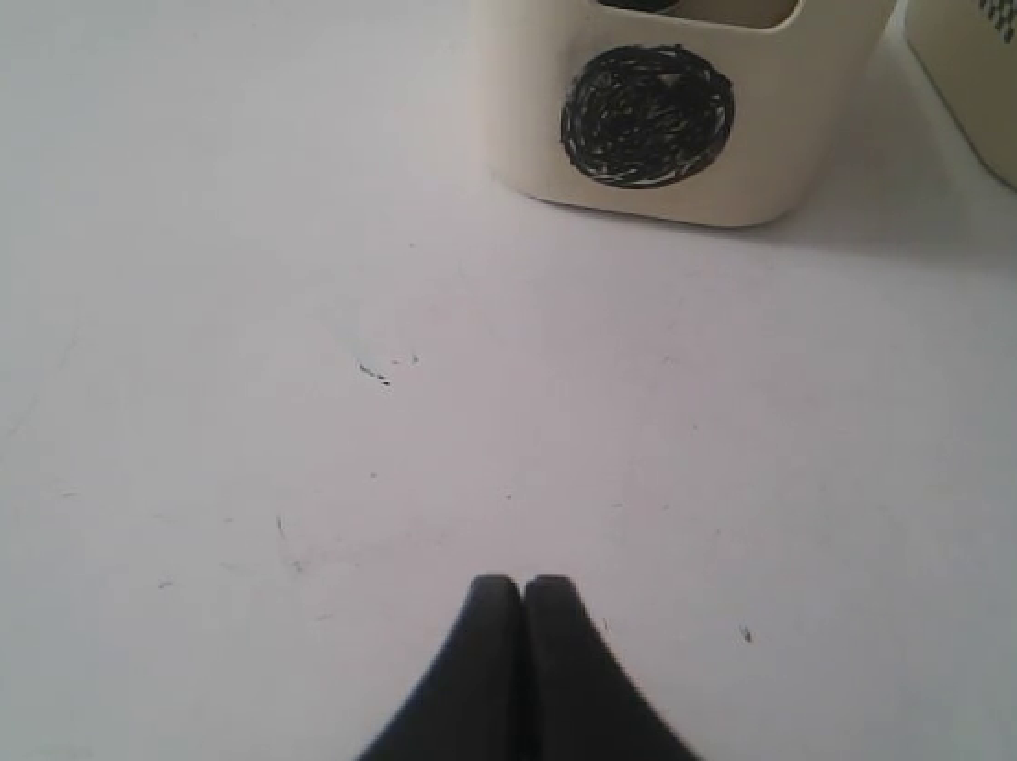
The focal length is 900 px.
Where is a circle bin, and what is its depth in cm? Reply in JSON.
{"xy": [659, 129], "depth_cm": 27.4}
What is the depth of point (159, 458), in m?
0.244
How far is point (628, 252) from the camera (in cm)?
30.8
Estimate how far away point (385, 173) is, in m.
0.330
